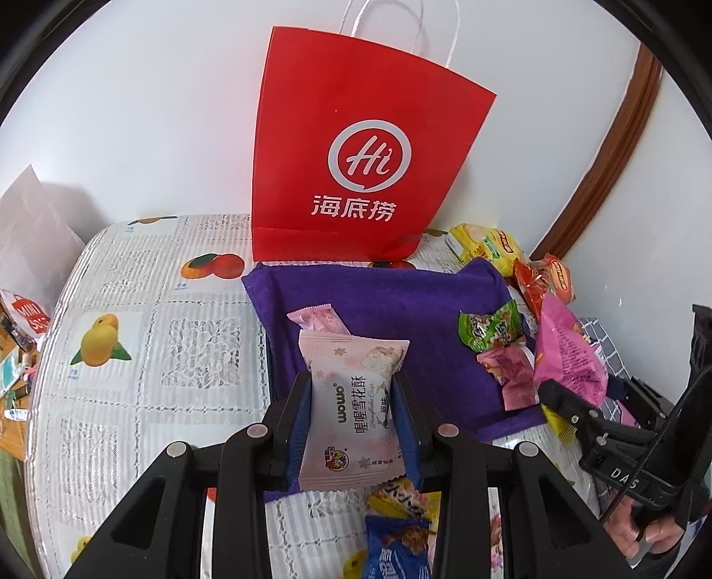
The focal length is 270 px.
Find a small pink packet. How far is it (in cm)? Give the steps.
Location: (318, 319)
Opposite edges: (288, 313), (340, 320)
Span in pixels = √((340 − 288)² + (320 − 313)²) = 52 px
Actual span ≈ 5.3 cm
Distance = focal length × actual span / span in pixels = 270 × 5.3 / 52 = 27.5 cm
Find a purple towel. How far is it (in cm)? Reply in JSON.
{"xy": [401, 303], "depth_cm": 33.0}
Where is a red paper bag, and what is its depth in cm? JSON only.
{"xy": [356, 156], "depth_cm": 23.6}
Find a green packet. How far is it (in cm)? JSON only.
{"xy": [490, 330], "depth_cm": 29.2}
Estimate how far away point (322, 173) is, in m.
0.246
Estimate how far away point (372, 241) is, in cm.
34.0
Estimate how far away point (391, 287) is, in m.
0.325
